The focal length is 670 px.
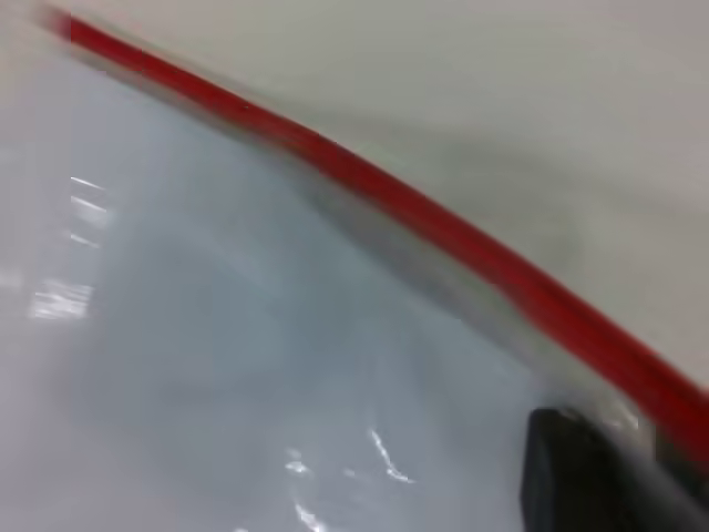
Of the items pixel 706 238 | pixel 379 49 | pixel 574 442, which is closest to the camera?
pixel 574 442

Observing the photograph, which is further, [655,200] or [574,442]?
[655,200]

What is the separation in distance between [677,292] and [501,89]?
88 millimetres

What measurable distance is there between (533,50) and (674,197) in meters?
0.069

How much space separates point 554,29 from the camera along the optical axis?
23.3cm

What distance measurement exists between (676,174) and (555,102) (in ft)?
0.146

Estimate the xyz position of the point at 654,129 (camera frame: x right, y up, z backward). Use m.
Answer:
(0.096, 0.045, -0.214)

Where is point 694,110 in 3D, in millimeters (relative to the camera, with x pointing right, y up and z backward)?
(108, 50, -212)

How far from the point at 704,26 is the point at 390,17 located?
106 mm

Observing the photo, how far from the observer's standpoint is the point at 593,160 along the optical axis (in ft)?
0.707

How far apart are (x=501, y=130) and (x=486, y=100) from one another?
1.3cm

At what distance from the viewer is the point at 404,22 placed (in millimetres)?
249

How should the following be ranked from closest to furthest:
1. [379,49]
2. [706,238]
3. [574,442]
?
[574,442] < [706,238] < [379,49]

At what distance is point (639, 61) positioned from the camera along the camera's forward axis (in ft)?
0.728

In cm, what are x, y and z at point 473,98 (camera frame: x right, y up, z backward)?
(4.3, 6.0, -23.2)

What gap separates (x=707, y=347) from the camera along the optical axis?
190 millimetres

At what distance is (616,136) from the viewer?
0.216m

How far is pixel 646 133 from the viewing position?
0.214m

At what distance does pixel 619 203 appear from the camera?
20.9cm

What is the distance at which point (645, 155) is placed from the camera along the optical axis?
212 millimetres

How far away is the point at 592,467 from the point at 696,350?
109mm

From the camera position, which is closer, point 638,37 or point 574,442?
point 574,442
